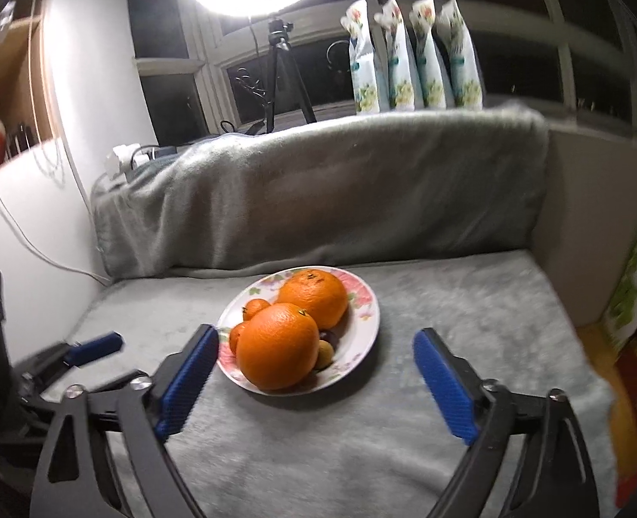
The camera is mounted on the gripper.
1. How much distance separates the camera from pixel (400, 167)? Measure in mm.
About 292 mm from the camera.
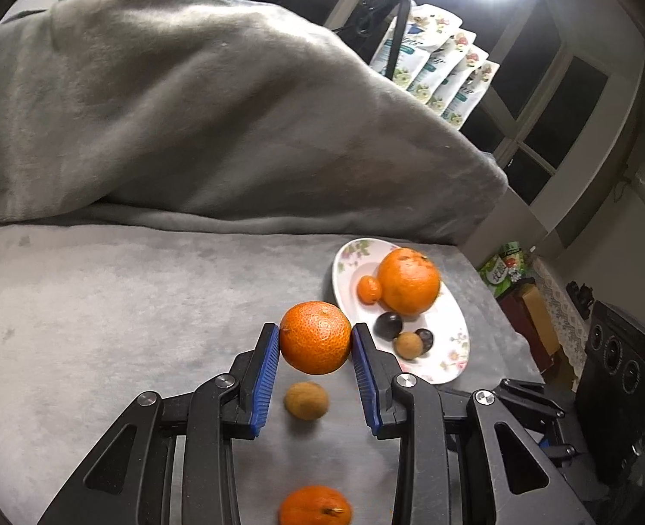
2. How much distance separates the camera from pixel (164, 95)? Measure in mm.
About 130 mm from the camera.
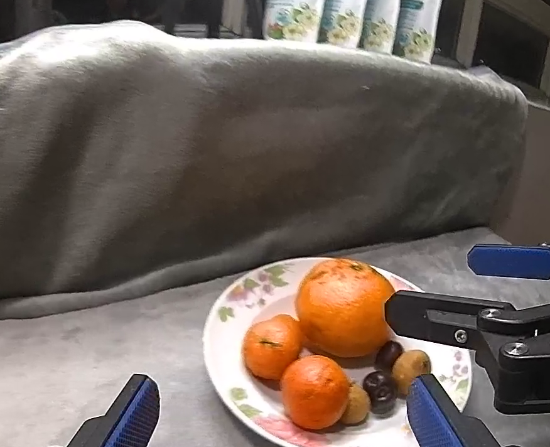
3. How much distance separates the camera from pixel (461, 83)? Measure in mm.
About 356 mm from the camera.
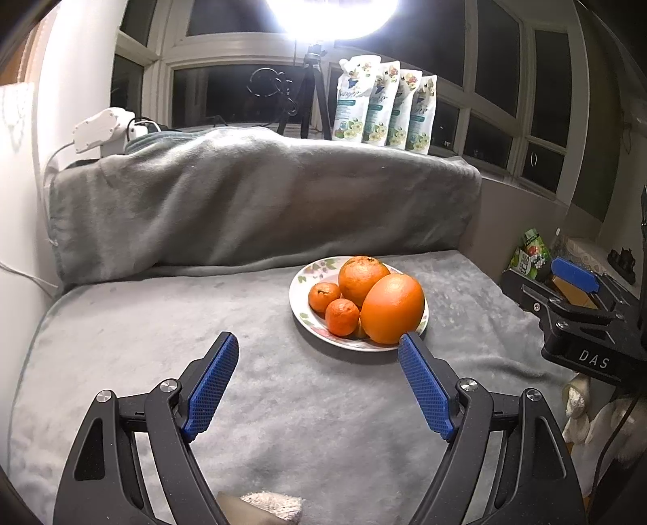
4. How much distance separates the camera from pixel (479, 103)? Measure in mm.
About 1055 mm from the camera.
